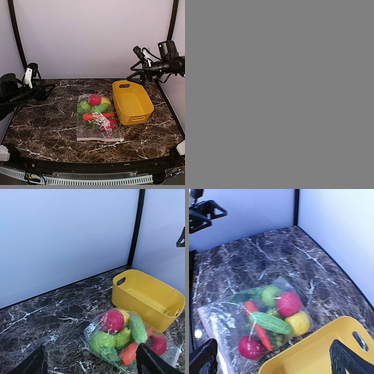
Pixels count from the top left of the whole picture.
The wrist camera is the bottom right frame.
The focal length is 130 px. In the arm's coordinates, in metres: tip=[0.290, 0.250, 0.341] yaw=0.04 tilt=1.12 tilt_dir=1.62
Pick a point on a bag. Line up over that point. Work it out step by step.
Bag: pixel (254, 320)
Where the gripper would land: (276, 365)
Gap right in the picture ≈ -0.060 m
Gap up in the picture ≈ 0.118 m
Picture right, in the arm's axes = (cos(yaw), sin(yaw)) = (cos(0.04), sin(0.04)) = (0.999, 0.040)
Picture up, in the arm's axes = (-sin(yaw), cos(yaw)) = (-0.040, 0.999)
Move = gap right × picture right + gap up × picture up = -0.060 × (0.999, 0.040) + 0.118 × (-0.040, 0.999) = (-0.065, 0.115) m
New position = tip + move = (0.290, 0.250) + (-0.065, 0.115) = (0.225, 0.365) m
Length of the move = √((-0.065)² + 0.115²) = 0.132 m
Lined up before the move (within 0.02 m)? 0.132 ≥ 0.02, so no
